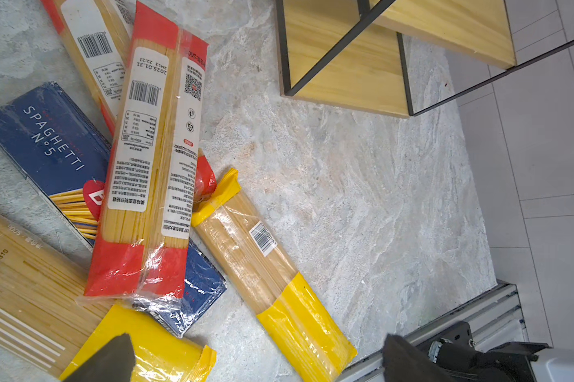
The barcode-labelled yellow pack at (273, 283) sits 10 inches from the gripper's fingertips.
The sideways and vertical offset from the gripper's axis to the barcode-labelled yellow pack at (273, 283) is 1 inch right and 7 inches down.
